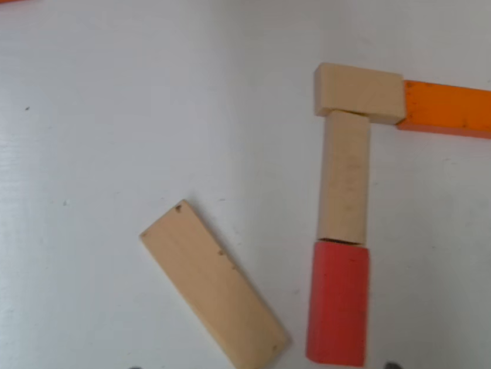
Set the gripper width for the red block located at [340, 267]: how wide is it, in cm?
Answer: 3.4 cm
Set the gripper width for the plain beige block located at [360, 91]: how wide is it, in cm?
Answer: 3.0 cm
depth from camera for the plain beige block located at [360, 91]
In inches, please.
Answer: 10.2 in
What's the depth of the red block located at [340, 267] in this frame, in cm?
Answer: 22.9 cm
